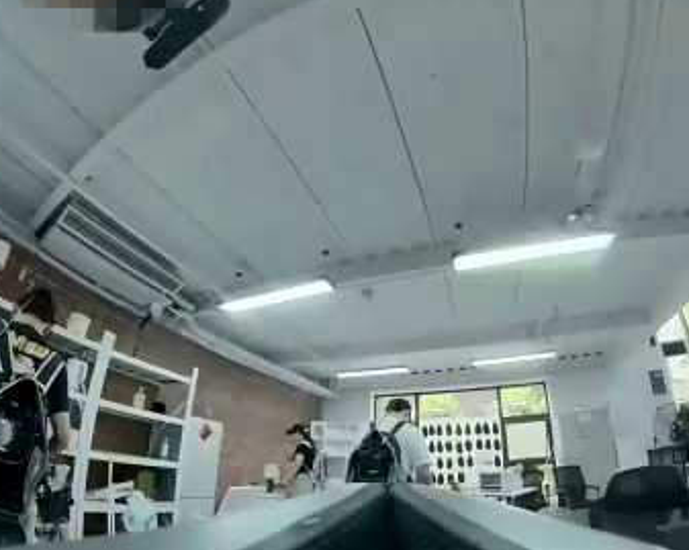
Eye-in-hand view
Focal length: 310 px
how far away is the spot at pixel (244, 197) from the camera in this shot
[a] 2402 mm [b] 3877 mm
a
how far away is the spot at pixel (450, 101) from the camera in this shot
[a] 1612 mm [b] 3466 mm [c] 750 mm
a
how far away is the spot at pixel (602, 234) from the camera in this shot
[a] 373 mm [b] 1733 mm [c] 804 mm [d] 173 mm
b
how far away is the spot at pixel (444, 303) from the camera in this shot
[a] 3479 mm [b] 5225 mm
a
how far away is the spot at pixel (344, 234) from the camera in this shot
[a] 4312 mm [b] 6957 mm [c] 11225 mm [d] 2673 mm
d
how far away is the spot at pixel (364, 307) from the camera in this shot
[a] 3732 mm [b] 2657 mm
a
